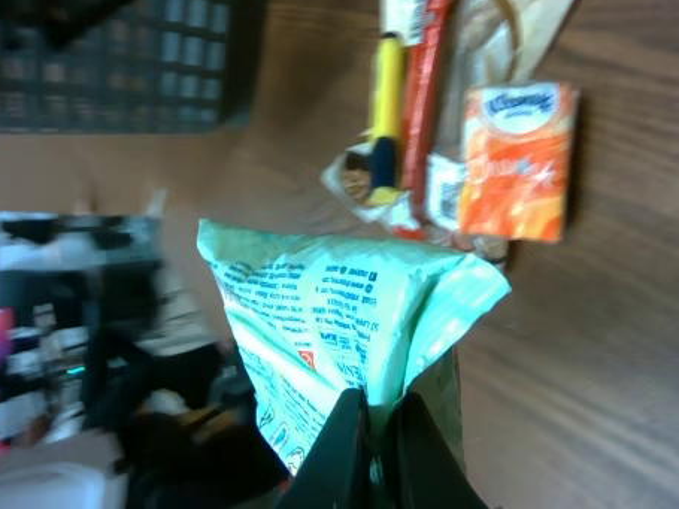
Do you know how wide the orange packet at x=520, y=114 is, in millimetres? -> 48 millimetres.
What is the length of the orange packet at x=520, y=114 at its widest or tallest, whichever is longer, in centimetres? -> 7.3 centimetres.
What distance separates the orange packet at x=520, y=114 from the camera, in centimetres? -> 22.8 centimetres.
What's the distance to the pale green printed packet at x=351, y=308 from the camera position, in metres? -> 0.101 metres.
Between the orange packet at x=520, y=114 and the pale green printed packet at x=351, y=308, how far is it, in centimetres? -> 16.2 centimetres.
